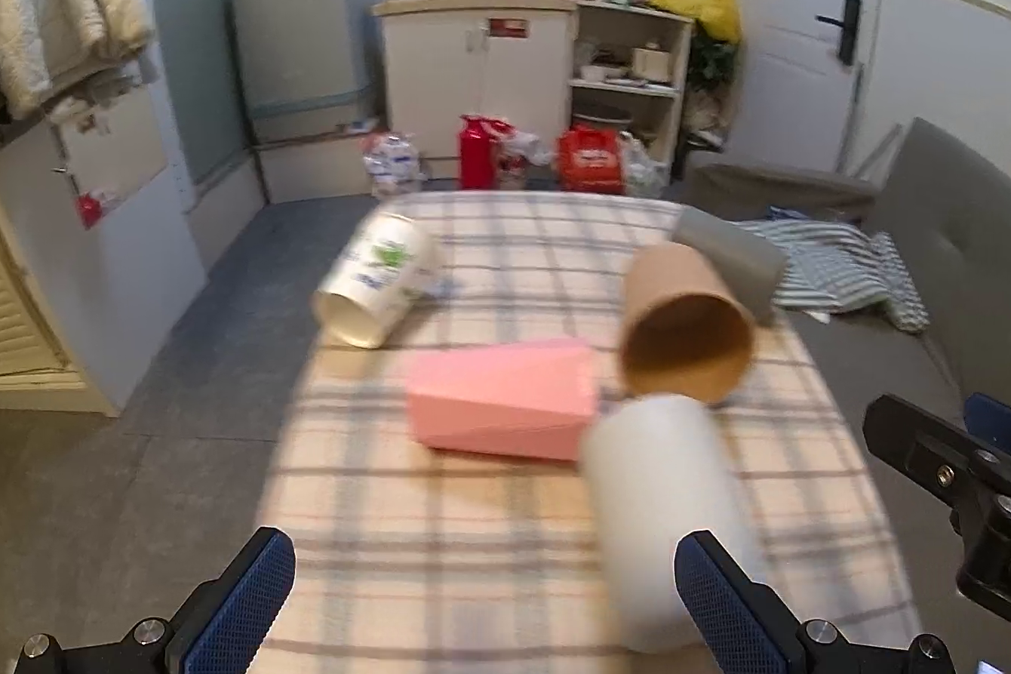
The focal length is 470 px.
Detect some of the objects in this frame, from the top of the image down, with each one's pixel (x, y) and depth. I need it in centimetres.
1. white cabinet: [654, 109], 168.8 cm
2. red shopping bag: [590, 158], 156.5 cm
3. white cylindrical container: [391, 260], 30.7 cm
4. striped cloth: [833, 267], 72.0 cm
5. gray cup: [752, 267], 31.6 cm
6. brown cup: [683, 331], 33.1 cm
7. white cylindrical container: [656, 472], 18.0 cm

